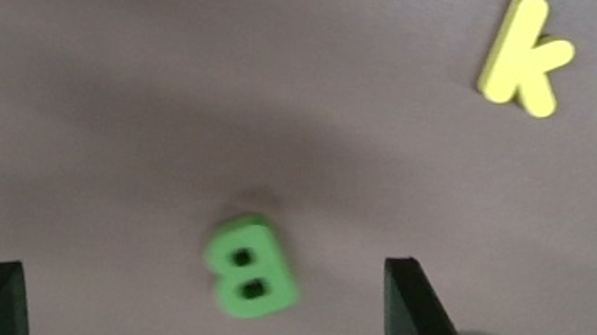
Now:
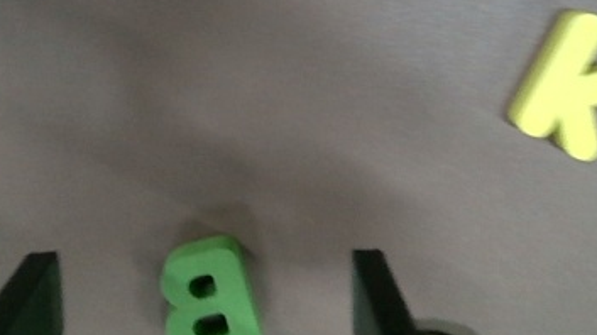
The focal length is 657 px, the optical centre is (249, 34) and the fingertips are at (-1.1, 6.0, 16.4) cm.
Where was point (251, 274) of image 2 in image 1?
[282, 242]
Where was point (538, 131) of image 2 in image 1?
[503, 97]
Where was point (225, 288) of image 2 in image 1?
[262, 257]
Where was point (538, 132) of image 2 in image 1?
[503, 98]
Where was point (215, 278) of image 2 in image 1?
[252, 249]
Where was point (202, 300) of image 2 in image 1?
[242, 268]
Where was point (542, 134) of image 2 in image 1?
[506, 99]
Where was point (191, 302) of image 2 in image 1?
[233, 270]
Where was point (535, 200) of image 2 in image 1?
[507, 153]
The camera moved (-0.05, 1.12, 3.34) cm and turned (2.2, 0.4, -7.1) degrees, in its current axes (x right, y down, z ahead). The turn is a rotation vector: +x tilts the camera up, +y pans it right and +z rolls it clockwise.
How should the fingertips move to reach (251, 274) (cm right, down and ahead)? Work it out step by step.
In image 1: (282, 242)
Lens distortion: small
Without the rotation = (282, 242) rotated by (-2.2, -0.4, 7.1) degrees = (250, 272)
Parallax in y = 272 - 274 = -2 px, too small to triangulate
Depth ≈ 17.6 cm
Right of the camera = (x - centre x) × depth / focal length = (251 - 249) × 17.6 / 657 = 0.1 cm
Down from the camera = (y - centre y) × depth / focal length = (274 - 34) × 17.6 / 657 = 6.4 cm
Offset = (right, down, depth) - fingertips = (0.1, 6.4, 17.6) - (-1.1, 6.0, 16.4) = (1.2, 0.4, 1.2) cm
Between the fingers? maybe
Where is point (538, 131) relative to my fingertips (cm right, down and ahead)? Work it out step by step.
In image 1: (503, 97)
Lens distortion: small
Without the rotation = (503, 97) rotated by (-2.2, -0.4, 7.1) degrees = (488, 153)
Parallax in x = 488 - 538 = -50 px
Pixels from centre = 488 - 249 = 239 px
Depth = (focal length × move right - pixels from centre × move ahead) / parallax = (657 × (-0.05) - 239 × 3.34) / (-50) = (-32.85 - 798.26) / (-50) = -831.11 / (-50) = 16.6 cm
Right of the camera = (x - centre x) × depth / focal length = (538 - 249) × 16.6 / 657 = 7.3 cm
Down from the camera = (y - centre y) × depth / focal length = (131 - 34) × 16.6 / 657 = 2.5 cm
Offset = (right, down, depth) - fingertips = (7.3, 2.5, 16.6) - (-1.1, 6.0, 16.4) = (8.4, -3.5, 0.2) cm
Between the fingers? no
